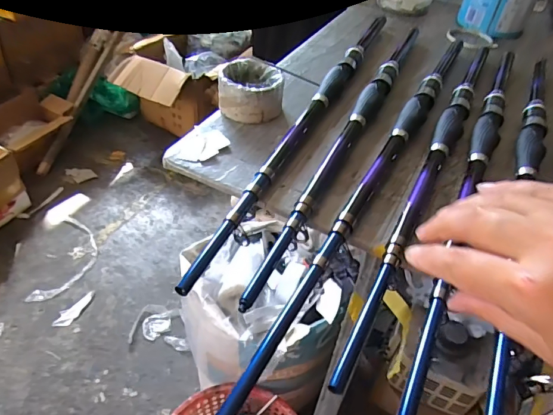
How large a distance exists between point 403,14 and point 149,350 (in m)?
1.019

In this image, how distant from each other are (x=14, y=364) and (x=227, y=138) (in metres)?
0.971

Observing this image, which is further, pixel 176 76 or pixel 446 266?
pixel 176 76

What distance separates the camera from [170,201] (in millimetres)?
1580

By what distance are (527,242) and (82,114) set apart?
1950 millimetres

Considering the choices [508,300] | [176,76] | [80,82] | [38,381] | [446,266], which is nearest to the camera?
[508,300]

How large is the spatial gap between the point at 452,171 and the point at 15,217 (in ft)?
4.672

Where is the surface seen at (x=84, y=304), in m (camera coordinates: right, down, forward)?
(-0.551, 0.278, 1.245)

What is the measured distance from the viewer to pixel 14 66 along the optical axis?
169.8cm

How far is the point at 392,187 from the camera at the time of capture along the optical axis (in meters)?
0.475

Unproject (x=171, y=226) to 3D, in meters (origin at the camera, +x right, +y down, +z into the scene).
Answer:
(-0.364, 0.065, 1.500)

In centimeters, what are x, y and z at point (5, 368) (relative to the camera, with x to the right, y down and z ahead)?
(-68.6, 40.7, 109.4)

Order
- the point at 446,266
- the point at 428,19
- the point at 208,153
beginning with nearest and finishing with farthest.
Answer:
the point at 446,266
the point at 208,153
the point at 428,19

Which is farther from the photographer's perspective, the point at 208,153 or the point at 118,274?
the point at 118,274

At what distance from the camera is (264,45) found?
4.041 ft

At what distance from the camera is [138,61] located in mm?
1693

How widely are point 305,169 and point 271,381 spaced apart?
50.6 centimetres

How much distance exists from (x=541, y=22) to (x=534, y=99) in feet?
1.328

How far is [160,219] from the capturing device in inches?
59.69

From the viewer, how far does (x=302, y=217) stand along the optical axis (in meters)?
0.413

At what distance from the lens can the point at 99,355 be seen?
114.6 cm

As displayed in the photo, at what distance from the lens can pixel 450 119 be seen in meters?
0.550

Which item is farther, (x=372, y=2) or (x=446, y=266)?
(x=372, y=2)
